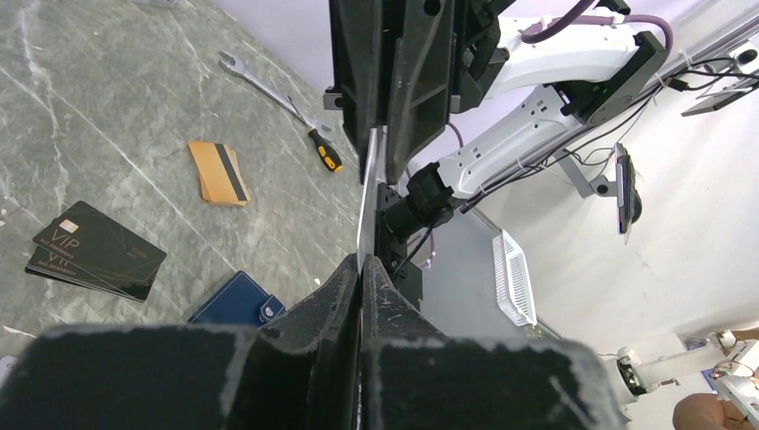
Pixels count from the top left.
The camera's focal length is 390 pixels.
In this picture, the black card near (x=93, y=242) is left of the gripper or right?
left

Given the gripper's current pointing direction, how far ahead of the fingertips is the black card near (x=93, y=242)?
0.106 m

